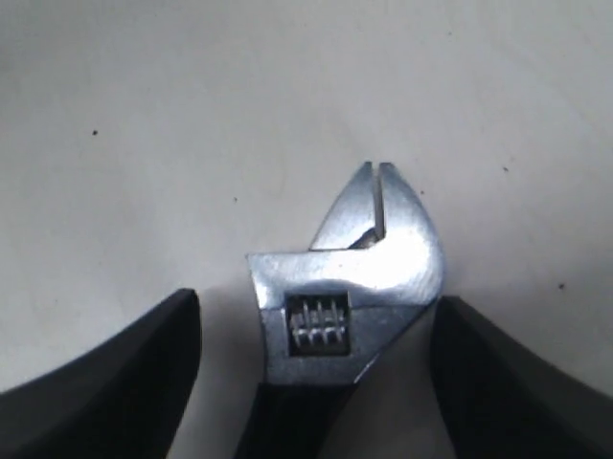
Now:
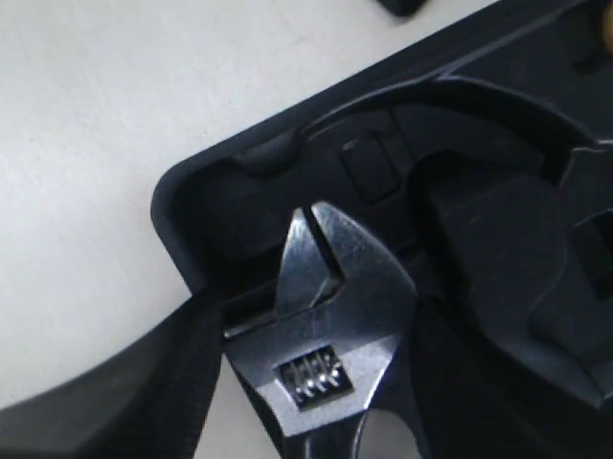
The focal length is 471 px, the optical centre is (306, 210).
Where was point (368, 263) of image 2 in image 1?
moved
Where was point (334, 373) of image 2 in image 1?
moved
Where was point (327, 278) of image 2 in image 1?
moved
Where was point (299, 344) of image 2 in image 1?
moved
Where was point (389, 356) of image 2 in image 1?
moved
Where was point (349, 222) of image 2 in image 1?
moved
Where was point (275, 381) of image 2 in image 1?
moved
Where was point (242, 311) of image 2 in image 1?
moved
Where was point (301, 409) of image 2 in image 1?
moved
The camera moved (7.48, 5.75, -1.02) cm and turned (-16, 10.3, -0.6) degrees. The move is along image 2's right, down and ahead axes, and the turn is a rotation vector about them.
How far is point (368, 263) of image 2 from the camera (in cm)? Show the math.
Same point in image 1: it moved, so can't triangulate
Depth ≈ 11.7 cm
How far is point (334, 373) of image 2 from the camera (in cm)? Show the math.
Same point in image 1: it moved, so can't triangulate
Depth ≈ 11.8 cm
